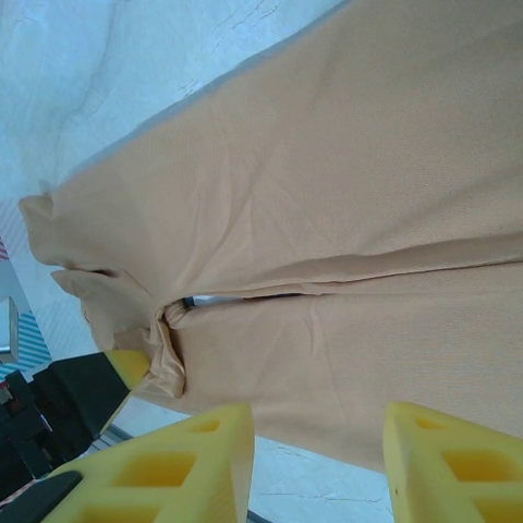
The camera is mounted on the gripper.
The tan cloth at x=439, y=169 appears at a camera distance of 15.8 cm.
Judging by the wrist camera, the tool tip reaches alignment with the tan cloth by moving up.
The sideways correction needed to align the end effector with the tan cloth is 4.6 cm right.
